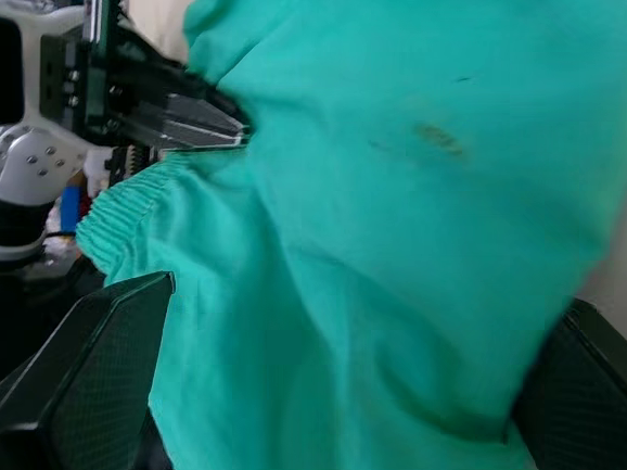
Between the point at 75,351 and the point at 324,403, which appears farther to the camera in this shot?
the point at 324,403

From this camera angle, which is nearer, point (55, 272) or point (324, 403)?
point (324, 403)

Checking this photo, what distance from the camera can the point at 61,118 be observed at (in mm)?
168

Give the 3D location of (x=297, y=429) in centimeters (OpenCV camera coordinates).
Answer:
(-0.4, 4.6, 9.9)

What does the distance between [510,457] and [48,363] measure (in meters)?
0.080

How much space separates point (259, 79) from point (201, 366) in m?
0.098

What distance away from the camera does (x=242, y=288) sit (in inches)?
4.72

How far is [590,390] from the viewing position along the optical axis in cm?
6.7

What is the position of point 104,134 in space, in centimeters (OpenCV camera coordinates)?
(-8.8, -4.2, 17.6)

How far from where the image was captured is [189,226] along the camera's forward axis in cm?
15.2

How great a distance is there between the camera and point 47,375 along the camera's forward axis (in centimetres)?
5.9

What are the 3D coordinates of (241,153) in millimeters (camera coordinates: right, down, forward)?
(-27, -30, 159)

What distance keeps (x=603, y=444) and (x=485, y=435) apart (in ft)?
0.066

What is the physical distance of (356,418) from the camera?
86 millimetres

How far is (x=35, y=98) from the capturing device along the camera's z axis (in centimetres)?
16.6

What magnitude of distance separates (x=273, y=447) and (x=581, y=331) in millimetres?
70

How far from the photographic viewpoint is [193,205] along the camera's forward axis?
15.8 centimetres

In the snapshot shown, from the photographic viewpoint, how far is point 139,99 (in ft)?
0.576

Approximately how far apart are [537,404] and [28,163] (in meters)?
0.274

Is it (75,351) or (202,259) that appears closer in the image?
(75,351)

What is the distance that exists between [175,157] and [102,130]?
31 mm

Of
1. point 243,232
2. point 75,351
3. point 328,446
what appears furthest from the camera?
point 243,232

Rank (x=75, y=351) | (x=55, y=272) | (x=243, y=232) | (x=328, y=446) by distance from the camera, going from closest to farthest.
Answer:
(x=75, y=351), (x=328, y=446), (x=243, y=232), (x=55, y=272)
